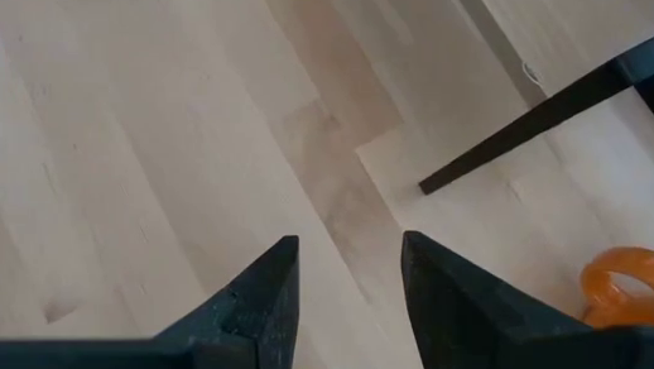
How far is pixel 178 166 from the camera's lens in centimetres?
28.7

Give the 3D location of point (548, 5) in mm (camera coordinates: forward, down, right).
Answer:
(178, -77, 95)

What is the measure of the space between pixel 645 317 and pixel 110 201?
0.36 meters

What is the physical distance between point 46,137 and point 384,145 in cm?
24.3

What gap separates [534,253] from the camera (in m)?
0.31

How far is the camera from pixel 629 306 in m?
0.28

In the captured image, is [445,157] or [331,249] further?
[445,157]

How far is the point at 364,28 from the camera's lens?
333mm

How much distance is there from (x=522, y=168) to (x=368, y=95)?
0.434ft

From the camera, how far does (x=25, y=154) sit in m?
0.27

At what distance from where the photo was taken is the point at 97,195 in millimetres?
275

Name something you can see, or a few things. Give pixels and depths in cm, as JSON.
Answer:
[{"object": "shelf leg", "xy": [538, 120], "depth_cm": 17.6}, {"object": "orange handle", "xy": [648, 278], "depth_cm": 25.1}]

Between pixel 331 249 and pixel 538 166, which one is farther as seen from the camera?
pixel 538 166

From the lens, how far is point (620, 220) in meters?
0.32

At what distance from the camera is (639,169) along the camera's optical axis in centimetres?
33.5

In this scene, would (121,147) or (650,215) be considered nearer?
(121,147)

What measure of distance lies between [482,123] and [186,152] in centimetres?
22.8

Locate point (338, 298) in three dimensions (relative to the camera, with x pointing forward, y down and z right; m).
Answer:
(0.281, 0.079, 0.008)
